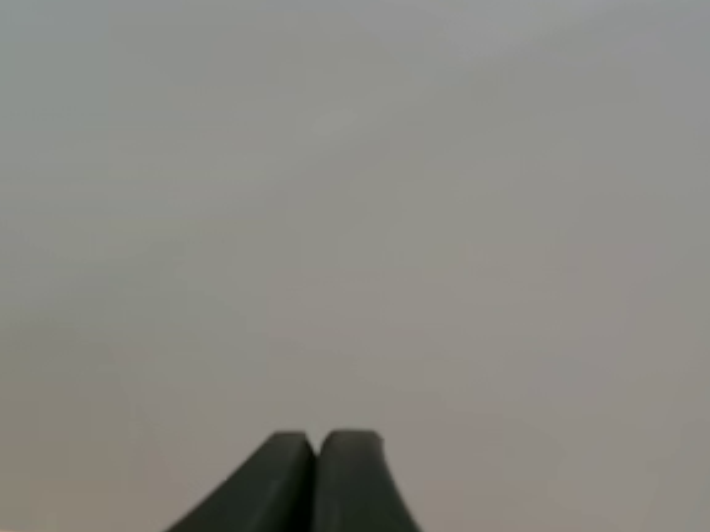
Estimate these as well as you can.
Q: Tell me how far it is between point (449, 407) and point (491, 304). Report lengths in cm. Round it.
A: 7 cm
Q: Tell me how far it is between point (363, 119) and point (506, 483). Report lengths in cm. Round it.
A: 22 cm
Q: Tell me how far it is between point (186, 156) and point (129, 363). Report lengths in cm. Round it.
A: 13 cm
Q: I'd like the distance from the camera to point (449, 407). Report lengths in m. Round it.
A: 0.45 m
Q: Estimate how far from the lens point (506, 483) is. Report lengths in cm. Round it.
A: 48 cm
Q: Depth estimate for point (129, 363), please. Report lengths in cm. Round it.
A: 46 cm
